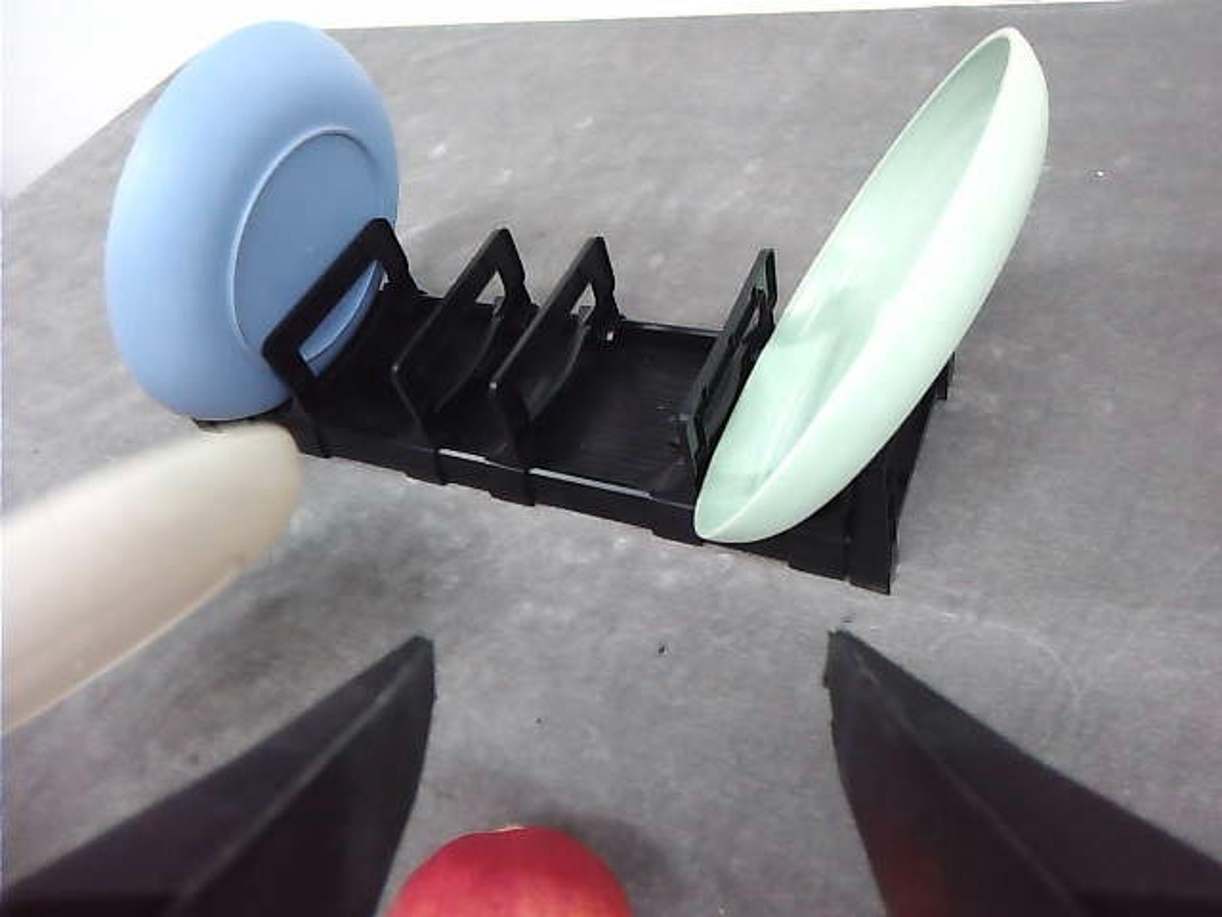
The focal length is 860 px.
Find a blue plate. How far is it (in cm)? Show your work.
Position in the image: (260, 163)
Edges: (141, 383), (342, 49)
Span in the image = sqrt((342 - 141)**2 + (383 - 49)**2) = 390 px
True span ~ 17.4 cm
Depth = focal length * true span / span in the image = 860 * 17.4 / 390 = 38.4 cm
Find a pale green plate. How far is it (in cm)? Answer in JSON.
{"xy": [846, 306], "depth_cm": 37.1}
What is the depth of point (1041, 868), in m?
0.07
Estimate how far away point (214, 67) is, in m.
0.34
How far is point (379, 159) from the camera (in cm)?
44.5
